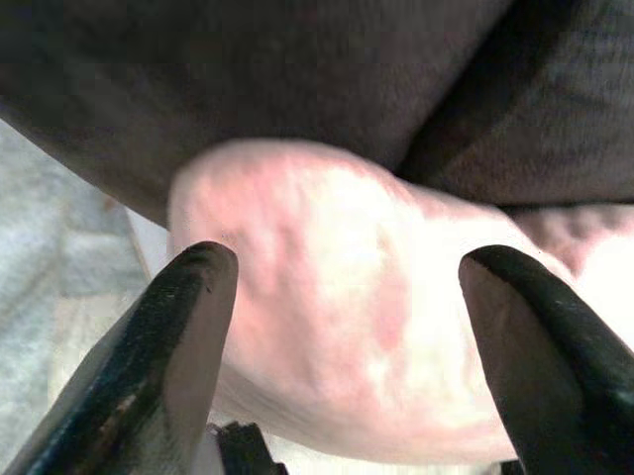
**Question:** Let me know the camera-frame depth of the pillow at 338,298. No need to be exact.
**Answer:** The depth is 149 millimeters.

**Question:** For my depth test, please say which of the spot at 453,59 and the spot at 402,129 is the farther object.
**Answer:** The spot at 402,129 is further.

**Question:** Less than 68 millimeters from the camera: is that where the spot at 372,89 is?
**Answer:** no

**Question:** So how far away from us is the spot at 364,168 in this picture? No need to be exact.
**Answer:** Close to 164 millimeters.

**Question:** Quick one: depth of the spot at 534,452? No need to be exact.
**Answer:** 70 millimeters, roughly.

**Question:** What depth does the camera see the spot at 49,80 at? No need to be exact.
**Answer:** Looks like 143 millimeters.

